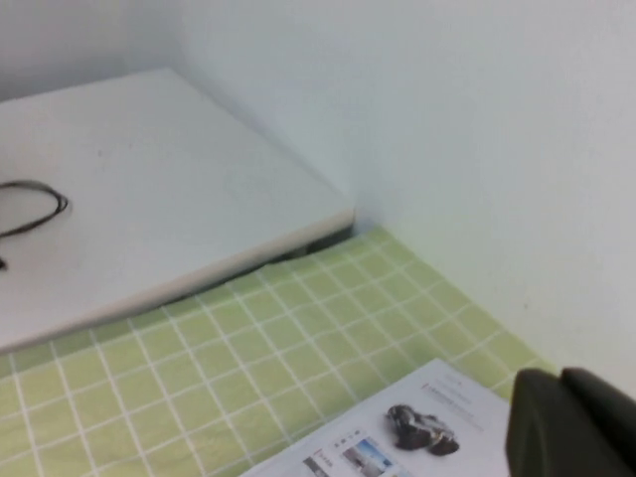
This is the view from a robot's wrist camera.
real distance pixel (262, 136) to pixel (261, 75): 0.106 metres
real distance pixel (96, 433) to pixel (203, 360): 0.123 metres
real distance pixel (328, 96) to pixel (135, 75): 0.574 metres
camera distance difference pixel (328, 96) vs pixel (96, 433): 0.290 metres
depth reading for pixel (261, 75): 0.987 metres
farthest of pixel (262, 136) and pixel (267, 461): pixel (262, 136)
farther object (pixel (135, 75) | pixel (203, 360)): pixel (135, 75)
